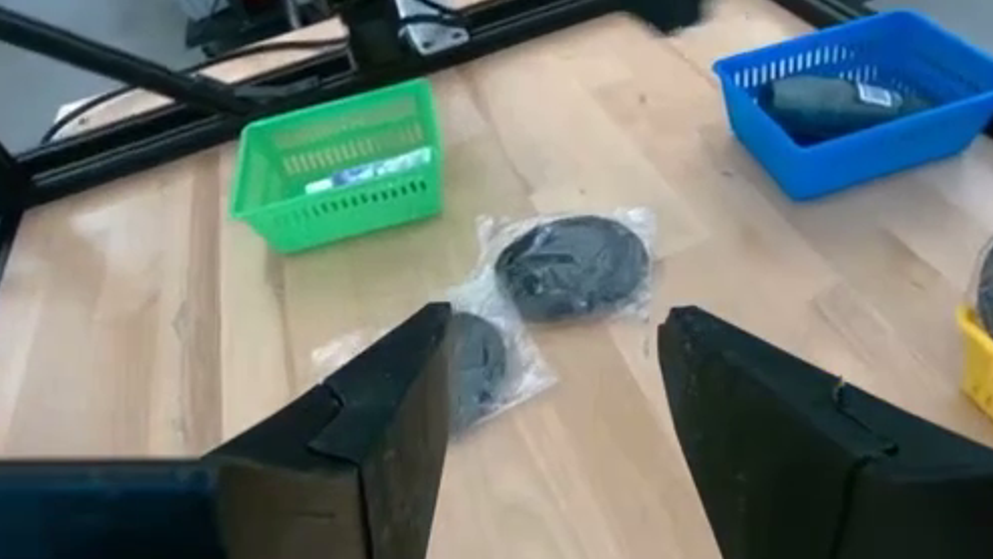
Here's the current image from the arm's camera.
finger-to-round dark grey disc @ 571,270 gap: 30.3cm
